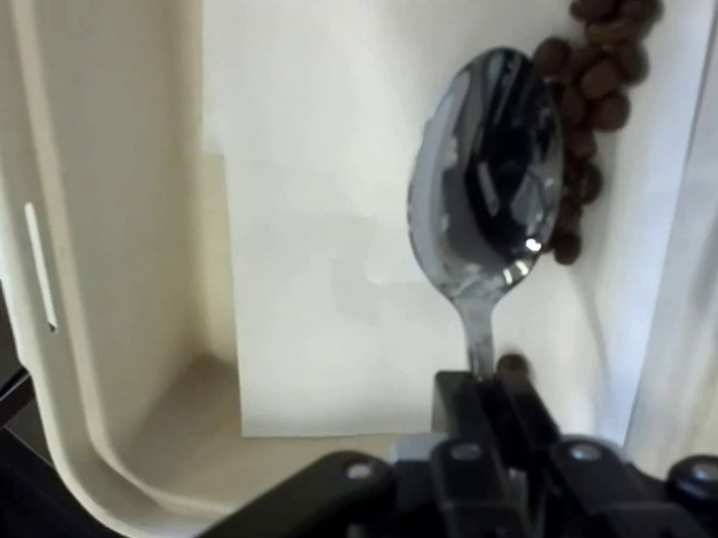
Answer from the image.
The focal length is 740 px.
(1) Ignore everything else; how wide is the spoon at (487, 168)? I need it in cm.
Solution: 3.3 cm.
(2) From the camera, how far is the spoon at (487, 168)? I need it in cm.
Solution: 15.7 cm.
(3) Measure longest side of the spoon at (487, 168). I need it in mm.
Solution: 56 mm.
